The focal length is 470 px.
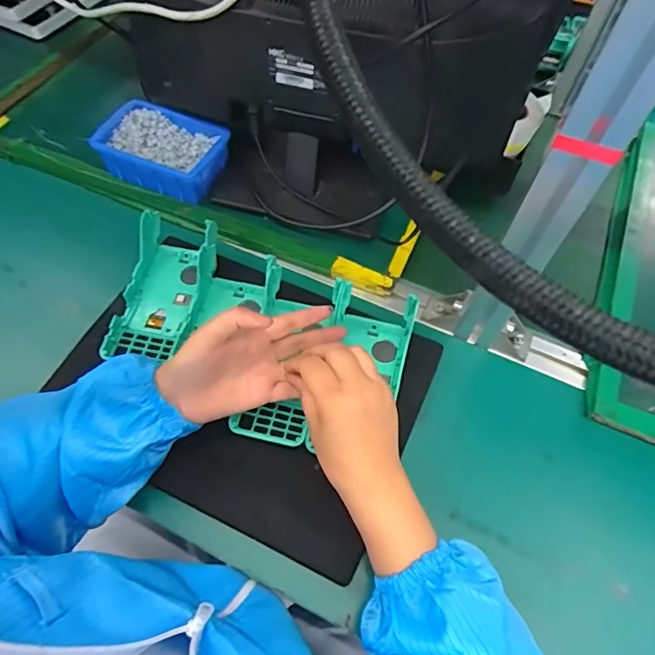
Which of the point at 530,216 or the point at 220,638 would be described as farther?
the point at 530,216

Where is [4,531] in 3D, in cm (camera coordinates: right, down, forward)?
(-25.6, 16.2, 37.2)

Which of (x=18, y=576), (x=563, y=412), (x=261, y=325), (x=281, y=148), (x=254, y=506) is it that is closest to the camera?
(x=18, y=576)

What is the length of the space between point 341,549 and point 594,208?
1.786ft

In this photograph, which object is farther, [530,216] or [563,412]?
[563,412]

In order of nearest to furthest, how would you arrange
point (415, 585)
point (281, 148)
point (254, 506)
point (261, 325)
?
1. point (415, 585)
2. point (261, 325)
3. point (254, 506)
4. point (281, 148)

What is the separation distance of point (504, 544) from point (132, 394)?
348mm

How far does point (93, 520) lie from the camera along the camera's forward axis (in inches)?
15.97

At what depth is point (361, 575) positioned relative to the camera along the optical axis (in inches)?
15.64

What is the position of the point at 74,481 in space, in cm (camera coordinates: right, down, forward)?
(-20.4, 12.4, 37.7)

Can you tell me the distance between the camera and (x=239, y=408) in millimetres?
416

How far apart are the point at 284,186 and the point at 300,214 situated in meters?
0.045

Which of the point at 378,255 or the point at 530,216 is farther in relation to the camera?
the point at 378,255

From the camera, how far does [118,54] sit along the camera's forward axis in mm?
732

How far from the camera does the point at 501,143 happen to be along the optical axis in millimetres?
520

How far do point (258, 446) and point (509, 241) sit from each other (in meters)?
0.285

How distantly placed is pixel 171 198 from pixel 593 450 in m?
0.554

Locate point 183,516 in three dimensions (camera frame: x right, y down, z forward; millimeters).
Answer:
(-130, 170, 423)

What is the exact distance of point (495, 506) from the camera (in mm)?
433

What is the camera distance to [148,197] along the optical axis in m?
0.601

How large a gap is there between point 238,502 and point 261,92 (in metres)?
0.432

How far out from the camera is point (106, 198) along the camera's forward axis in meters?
0.622

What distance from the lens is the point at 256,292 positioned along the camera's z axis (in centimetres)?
52.0
